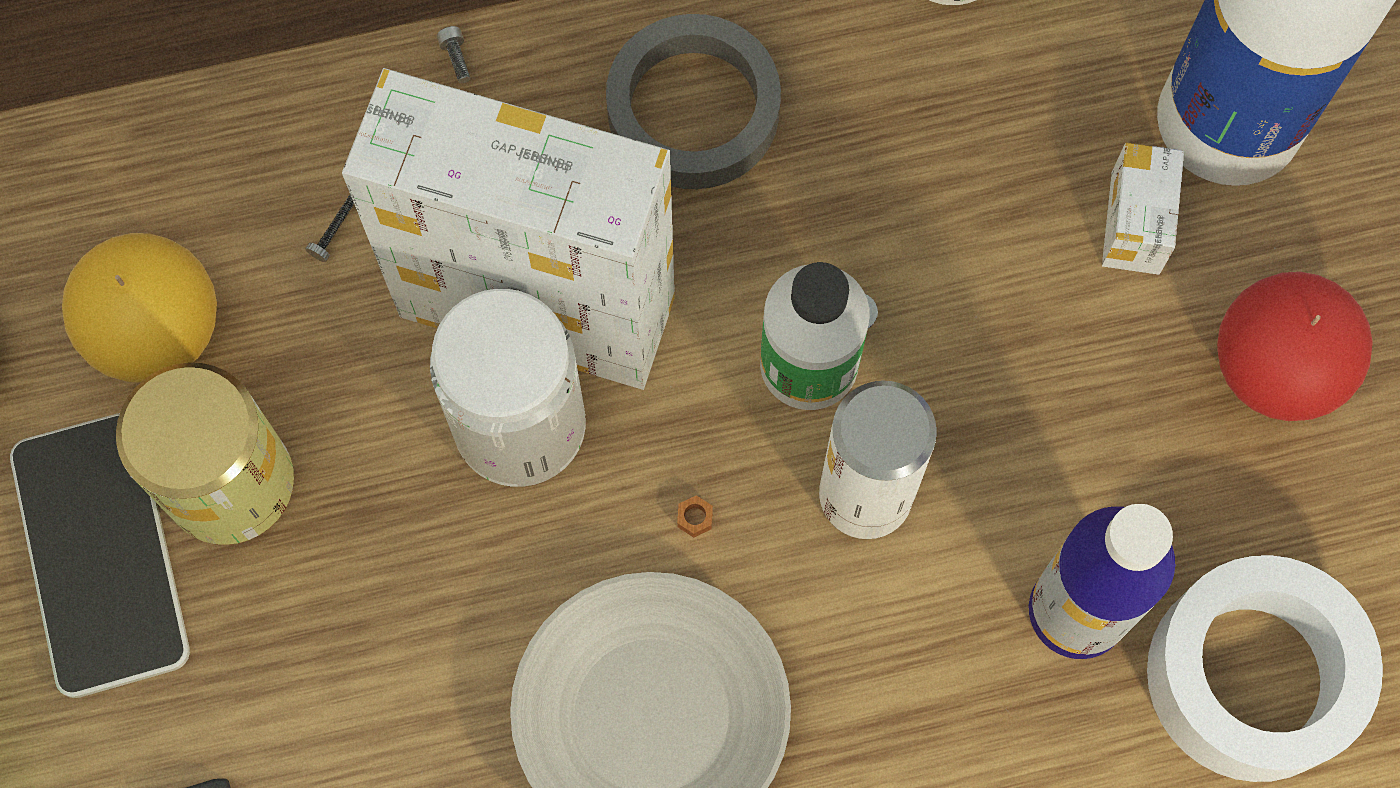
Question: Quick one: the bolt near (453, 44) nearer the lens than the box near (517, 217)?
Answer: No.

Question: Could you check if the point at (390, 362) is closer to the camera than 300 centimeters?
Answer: Yes.

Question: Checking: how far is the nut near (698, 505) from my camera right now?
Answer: 119.1 centimeters.

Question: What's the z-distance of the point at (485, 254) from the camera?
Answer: 108.1 centimeters.

